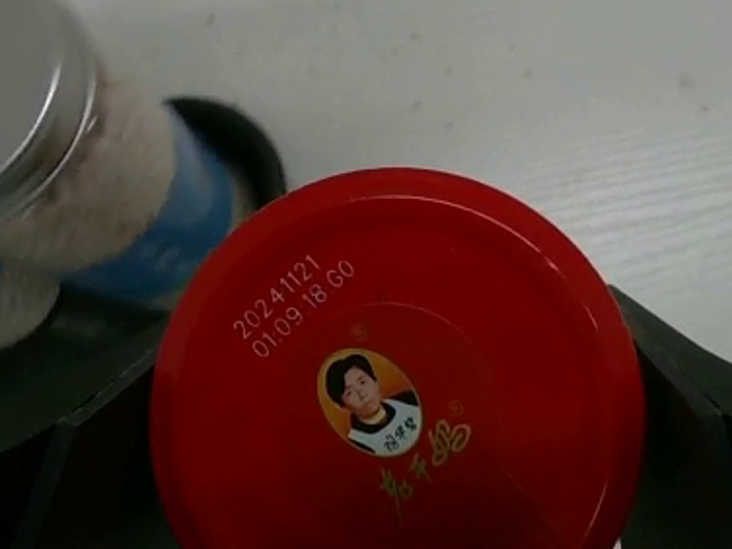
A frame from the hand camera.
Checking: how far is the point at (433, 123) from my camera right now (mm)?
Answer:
approx. 295 millimeters
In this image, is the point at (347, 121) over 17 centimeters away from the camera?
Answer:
yep
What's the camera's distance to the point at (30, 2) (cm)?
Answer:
approx. 15.4 centimeters
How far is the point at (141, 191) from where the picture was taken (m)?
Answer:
approx. 0.194 meters
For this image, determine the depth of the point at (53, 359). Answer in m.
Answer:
approx. 0.299 meters
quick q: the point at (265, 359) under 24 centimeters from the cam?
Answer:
yep
